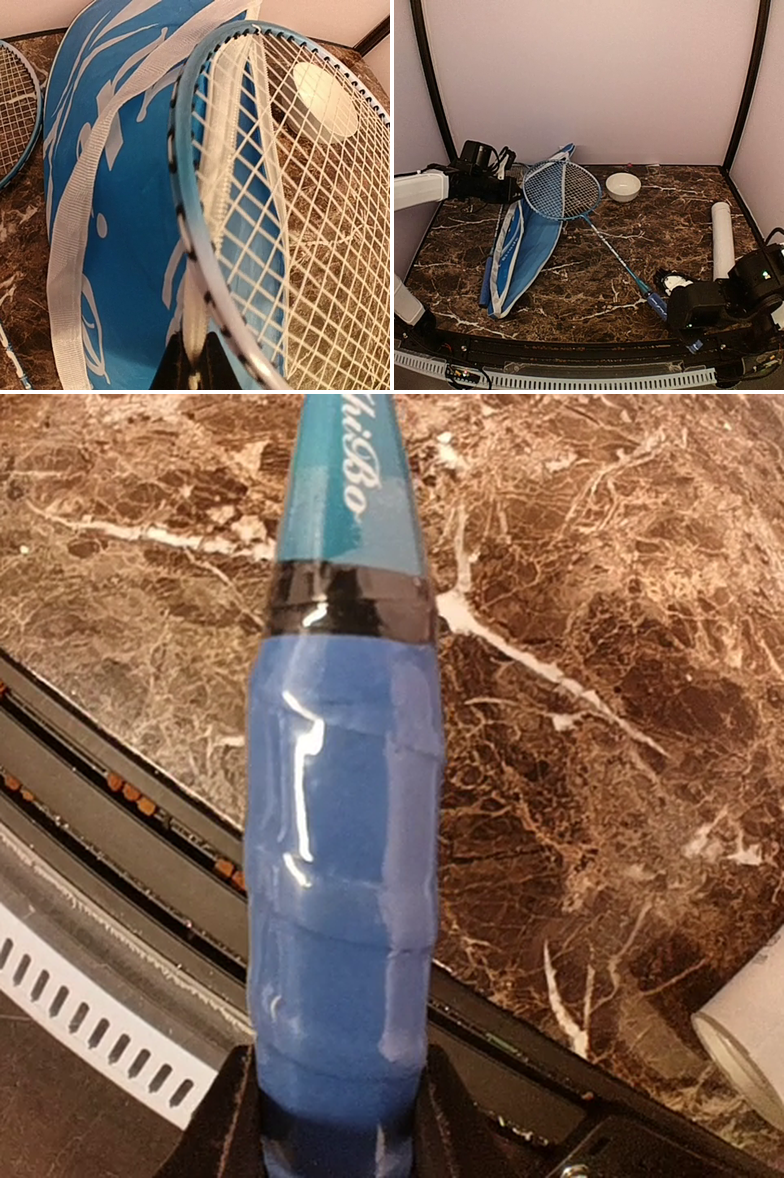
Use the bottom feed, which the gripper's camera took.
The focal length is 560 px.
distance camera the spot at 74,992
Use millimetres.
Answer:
About 196 millimetres.
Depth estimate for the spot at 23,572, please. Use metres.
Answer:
About 0.191 metres.
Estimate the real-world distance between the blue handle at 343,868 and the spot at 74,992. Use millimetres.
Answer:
About 194 millimetres.
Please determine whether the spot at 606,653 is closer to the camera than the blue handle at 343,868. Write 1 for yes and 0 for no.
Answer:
0
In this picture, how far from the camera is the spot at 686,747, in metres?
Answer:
About 0.205 metres.
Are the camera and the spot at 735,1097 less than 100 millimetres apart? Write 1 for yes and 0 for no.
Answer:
0
